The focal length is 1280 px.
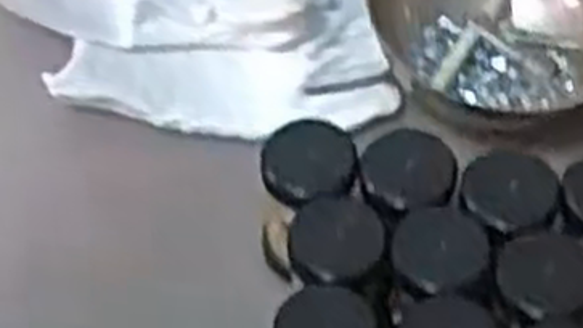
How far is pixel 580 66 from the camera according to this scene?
0.550 meters

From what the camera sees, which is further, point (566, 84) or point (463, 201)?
point (566, 84)

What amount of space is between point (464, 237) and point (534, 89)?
12.6cm

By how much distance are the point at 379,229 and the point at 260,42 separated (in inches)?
5.55

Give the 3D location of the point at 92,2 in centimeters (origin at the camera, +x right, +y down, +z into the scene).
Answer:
(-8.7, -7.0, 55.4)

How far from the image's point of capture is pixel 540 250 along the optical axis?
0.441 meters

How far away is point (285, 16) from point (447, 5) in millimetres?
70

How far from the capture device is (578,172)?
45.7cm

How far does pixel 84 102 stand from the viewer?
539mm

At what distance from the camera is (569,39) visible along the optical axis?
1.801 feet

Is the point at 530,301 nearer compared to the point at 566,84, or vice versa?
the point at 530,301

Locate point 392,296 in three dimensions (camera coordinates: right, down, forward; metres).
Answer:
(0.034, 0.044, 0.430)

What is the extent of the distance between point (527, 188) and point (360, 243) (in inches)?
2.53

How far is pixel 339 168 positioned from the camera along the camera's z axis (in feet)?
1.505

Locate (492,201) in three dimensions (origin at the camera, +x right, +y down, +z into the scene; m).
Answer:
(0.071, 0.013, 0.452)

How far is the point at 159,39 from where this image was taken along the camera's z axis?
55.9cm

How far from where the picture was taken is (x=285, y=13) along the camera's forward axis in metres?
0.539

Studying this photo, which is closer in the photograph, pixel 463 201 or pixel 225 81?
pixel 463 201

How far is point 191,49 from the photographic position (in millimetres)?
559

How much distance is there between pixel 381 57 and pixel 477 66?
0.137 ft

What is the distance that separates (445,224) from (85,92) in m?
0.175
